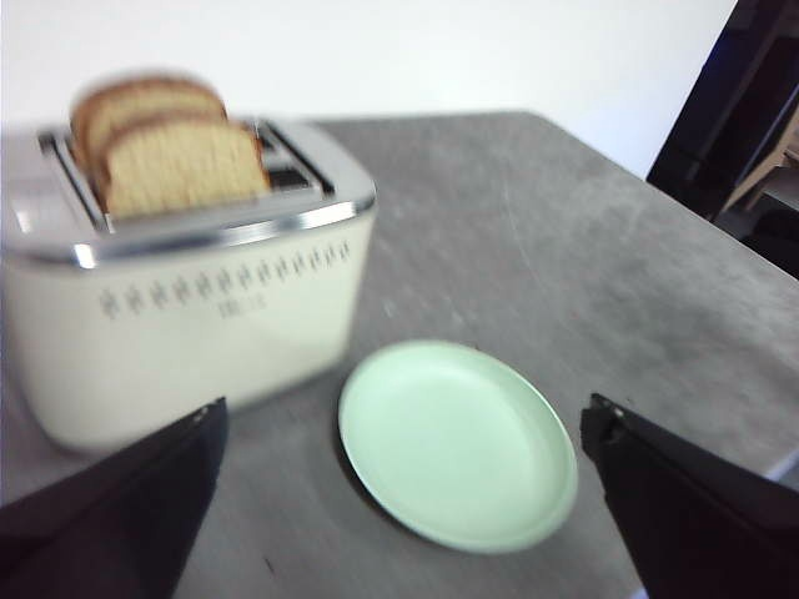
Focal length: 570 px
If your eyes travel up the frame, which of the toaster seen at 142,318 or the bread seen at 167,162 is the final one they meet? The bread
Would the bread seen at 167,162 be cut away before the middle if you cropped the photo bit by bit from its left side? Yes
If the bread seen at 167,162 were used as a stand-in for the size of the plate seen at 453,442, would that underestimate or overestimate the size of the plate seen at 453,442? Underestimate
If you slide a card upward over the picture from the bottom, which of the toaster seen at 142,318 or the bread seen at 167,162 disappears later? The bread
